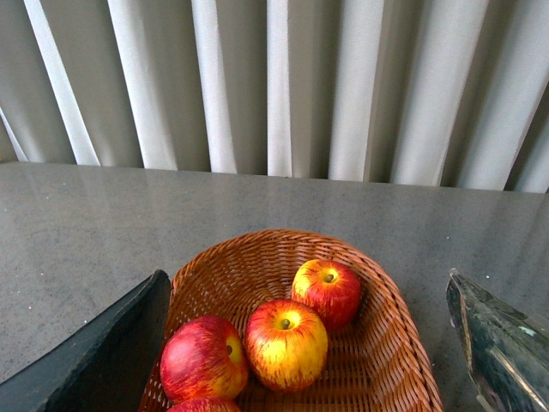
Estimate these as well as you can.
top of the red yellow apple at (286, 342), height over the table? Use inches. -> approx. 3.2 inches
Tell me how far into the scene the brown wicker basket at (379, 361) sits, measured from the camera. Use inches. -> approx. 12.3 inches
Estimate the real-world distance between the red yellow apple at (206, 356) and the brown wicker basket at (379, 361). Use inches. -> approx. 6.3 inches
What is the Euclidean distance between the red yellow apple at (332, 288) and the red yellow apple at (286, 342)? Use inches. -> approx. 3.2 inches
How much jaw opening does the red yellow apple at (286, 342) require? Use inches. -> approx. 2.7 inches
